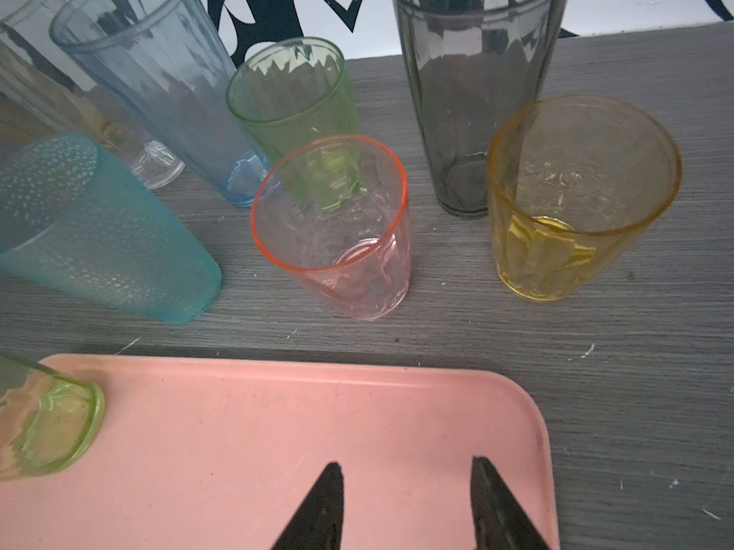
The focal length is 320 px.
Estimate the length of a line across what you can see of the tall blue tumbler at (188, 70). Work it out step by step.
Physical span ~ 7.3 cm
Edge pixels: (141, 121), (219, 38)
Span in pixels = sqrt((219 - 141)**2 + (121 - 38)**2) = 114 px
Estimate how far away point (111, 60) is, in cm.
17.9
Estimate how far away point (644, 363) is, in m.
0.193
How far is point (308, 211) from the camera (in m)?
0.202
